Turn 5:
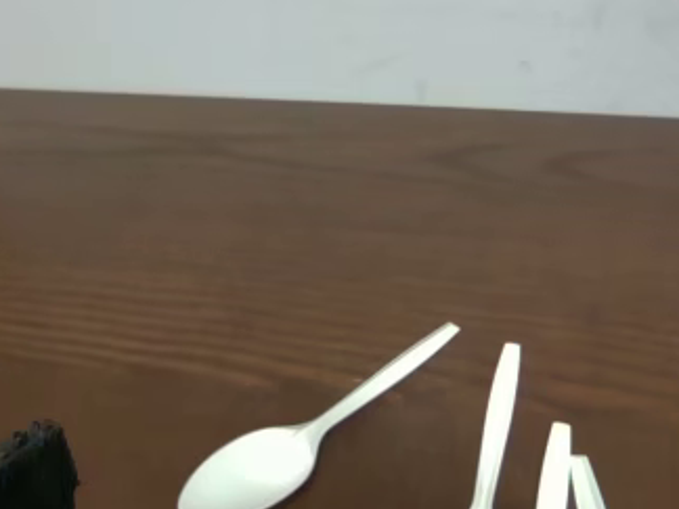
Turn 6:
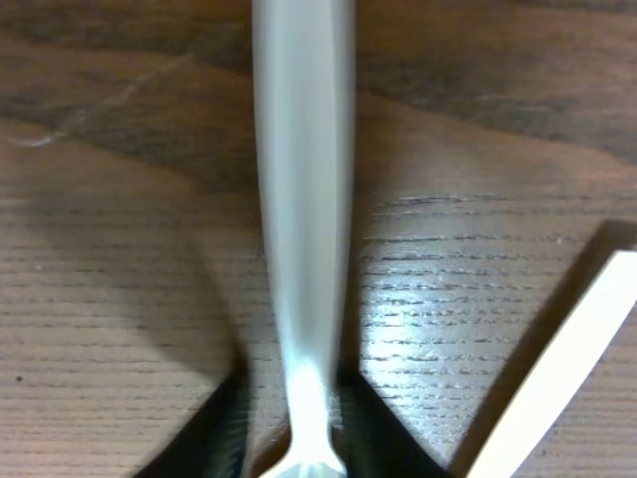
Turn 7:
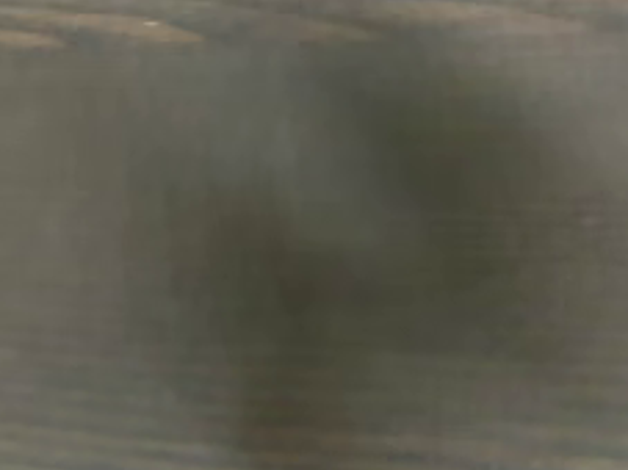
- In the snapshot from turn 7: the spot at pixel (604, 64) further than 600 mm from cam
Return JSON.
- {"answer": false}
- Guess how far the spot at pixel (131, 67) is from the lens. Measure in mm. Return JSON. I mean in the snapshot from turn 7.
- {"answer_mm": 369}
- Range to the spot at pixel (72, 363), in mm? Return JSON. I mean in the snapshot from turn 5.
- {"answer_mm": 359}
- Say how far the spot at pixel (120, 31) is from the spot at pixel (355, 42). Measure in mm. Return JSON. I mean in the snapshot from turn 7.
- {"answer_mm": 100}
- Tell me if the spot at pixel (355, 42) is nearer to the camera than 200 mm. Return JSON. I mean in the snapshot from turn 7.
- {"answer": false}
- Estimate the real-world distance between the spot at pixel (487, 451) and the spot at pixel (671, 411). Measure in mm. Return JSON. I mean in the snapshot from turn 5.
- {"answer_mm": 92}
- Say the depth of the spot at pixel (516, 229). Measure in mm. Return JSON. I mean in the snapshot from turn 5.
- {"answer_mm": 440}
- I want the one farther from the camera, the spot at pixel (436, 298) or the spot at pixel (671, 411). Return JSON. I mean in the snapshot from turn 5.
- {"answer": "spot at pixel (436, 298)"}
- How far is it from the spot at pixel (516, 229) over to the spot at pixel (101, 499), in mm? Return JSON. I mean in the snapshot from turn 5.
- {"answer_mm": 286}
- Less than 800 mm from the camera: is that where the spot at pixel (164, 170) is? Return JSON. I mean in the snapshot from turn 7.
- {"answer": true}
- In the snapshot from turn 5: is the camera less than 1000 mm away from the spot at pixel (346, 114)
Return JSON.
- {"answer": true}
